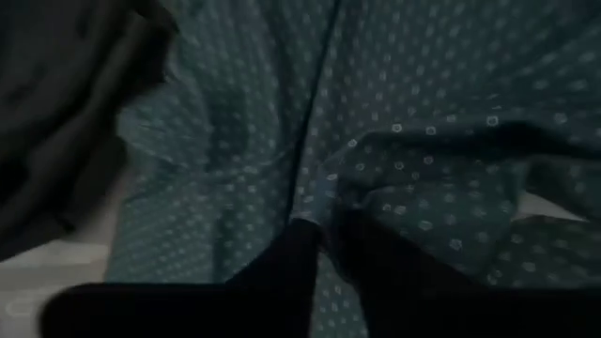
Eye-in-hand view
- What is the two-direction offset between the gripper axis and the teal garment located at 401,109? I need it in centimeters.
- Go 4.1 cm right and 3.1 cm up.
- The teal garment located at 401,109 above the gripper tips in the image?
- Yes.
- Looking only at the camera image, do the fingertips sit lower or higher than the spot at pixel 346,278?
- The fingertips are higher in the camera image.
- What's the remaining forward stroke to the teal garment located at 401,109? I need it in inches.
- I'd say 2.4 in.
